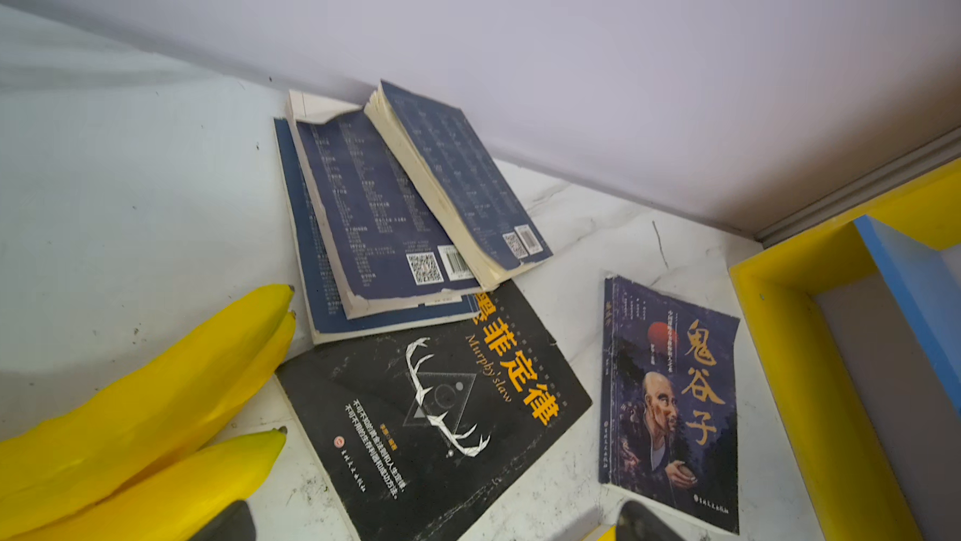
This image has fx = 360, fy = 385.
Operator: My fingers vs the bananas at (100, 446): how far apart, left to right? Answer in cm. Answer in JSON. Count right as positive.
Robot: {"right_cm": -13.2}
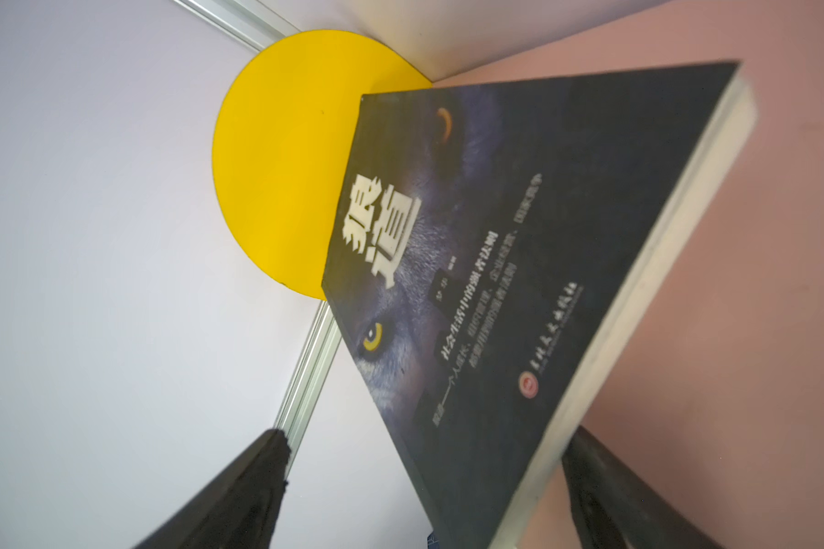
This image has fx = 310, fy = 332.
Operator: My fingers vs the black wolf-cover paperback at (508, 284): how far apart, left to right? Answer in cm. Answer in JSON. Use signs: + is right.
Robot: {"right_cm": 2.7}
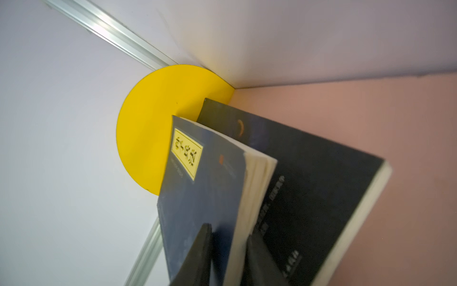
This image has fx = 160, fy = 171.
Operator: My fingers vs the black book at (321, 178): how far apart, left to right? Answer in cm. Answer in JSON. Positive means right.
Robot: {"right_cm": 5.2}
